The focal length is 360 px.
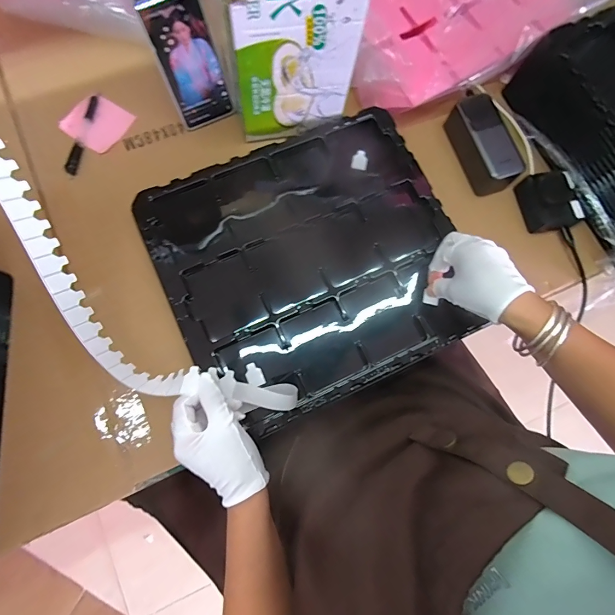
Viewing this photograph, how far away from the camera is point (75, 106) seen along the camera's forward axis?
1.704 feet

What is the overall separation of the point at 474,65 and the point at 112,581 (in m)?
1.472

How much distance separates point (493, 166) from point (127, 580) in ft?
4.457

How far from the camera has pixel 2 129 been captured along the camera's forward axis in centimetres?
50.0

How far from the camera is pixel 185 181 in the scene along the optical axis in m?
0.468

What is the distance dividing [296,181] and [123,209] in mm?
237

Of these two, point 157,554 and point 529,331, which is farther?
point 157,554

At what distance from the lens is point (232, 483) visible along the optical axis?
34.4 cm

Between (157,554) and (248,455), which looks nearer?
(248,455)

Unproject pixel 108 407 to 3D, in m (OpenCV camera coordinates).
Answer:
(-0.244, 0.122, 0.446)

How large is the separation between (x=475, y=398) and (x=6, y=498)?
58.1 centimetres

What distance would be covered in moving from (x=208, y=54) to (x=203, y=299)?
1.046 ft

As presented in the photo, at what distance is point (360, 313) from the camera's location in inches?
18.38

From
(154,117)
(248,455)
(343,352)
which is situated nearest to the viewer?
(248,455)

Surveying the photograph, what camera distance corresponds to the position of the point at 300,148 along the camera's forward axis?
496 mm

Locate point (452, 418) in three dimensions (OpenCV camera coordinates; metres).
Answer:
(0.141, 0.108, 0.354)

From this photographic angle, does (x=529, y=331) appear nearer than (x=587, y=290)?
Yes

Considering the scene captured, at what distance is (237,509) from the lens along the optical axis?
1.156ft

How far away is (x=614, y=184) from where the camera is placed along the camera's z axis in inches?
19.40

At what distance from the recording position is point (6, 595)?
98.2 cm

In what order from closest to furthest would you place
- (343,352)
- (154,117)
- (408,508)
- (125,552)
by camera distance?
(408,508)
(343,352)
(154,117)
(125,552)

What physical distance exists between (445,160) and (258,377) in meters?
0.423

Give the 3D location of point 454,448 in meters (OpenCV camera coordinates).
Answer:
(0.124, 0.119, 0.306)
